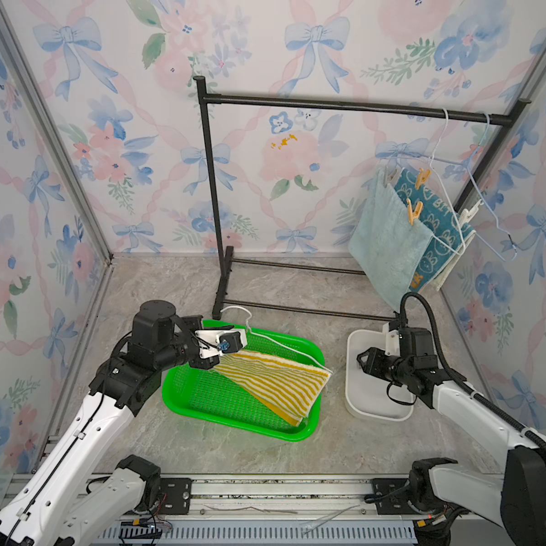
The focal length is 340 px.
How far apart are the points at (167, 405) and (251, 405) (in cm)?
22.1
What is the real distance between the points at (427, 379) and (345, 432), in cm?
30.9
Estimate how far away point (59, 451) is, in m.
0.439
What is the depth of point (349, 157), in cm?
99.1
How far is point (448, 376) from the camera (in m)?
0.617
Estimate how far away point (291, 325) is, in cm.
105.1
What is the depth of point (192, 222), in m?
1.166
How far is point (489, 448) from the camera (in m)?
0.499
